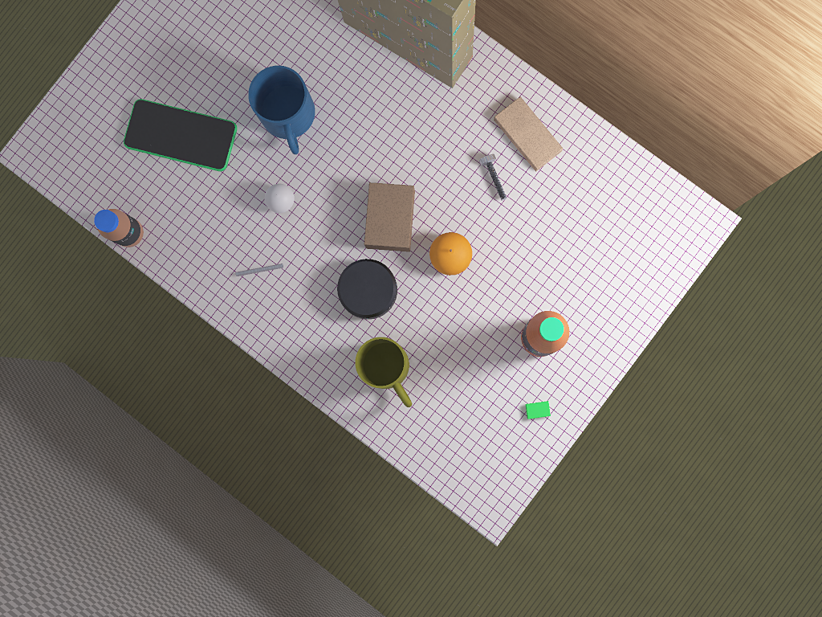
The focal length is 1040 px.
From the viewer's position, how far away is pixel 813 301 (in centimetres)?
236.3

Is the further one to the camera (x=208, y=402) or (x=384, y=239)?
(x=208, y=402)

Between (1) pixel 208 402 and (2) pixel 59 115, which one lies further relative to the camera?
(1) pixel 208 402

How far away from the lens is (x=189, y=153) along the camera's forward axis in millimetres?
1537

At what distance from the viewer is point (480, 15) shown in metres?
1.751

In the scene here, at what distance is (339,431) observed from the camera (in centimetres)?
238.1

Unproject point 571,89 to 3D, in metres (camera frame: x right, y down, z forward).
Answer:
(0.274, -0.372, 1.769)

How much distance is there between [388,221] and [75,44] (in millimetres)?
1364

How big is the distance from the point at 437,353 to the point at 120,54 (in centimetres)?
65.4

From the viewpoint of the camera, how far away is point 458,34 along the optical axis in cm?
134.6

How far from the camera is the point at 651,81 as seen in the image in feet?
4.956

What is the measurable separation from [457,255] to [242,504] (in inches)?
44.80

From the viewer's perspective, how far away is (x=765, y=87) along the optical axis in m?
1.290

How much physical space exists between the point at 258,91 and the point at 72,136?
297 millimetres

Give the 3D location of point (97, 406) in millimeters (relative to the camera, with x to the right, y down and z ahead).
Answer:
(-682, 212, 2265)

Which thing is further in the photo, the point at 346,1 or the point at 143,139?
the point at 143,139

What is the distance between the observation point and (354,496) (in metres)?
2.366

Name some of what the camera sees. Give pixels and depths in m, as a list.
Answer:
- ball [279,198]: 1.491 m
- box [528,133]: 1.507 m
